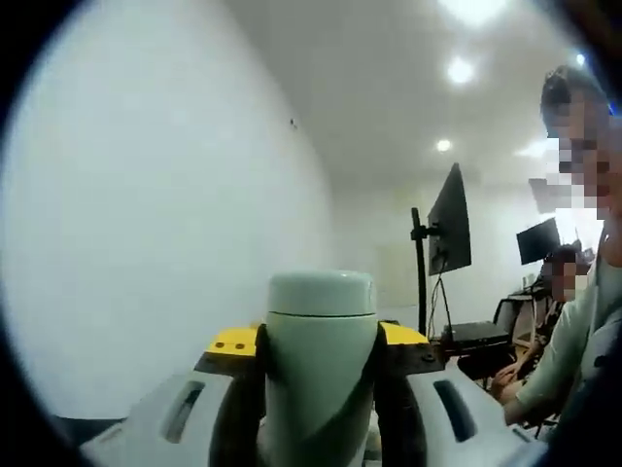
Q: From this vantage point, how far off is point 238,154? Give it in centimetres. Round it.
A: 79 centimetres
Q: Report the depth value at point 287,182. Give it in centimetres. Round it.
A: 127 centimetres
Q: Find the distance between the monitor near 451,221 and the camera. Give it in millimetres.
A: 647 millimetres
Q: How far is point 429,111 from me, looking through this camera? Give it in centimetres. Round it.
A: 134 centimetres
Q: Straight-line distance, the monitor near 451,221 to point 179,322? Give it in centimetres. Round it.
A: 95 centimetres
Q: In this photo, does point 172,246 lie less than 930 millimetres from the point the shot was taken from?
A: yes
